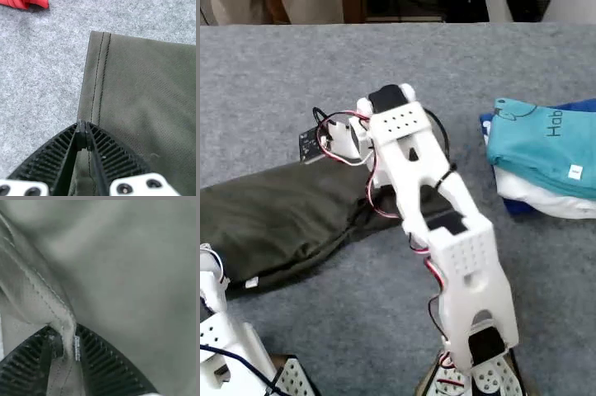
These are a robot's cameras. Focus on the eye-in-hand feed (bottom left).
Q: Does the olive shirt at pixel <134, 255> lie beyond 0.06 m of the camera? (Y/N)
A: Y
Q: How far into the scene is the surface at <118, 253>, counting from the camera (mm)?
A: approximately 138 mm
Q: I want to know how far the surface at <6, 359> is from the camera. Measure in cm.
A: approximately 9.8 cm
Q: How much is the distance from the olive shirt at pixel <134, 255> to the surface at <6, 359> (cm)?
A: approximately 8.8 cm
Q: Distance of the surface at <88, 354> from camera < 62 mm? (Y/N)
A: N
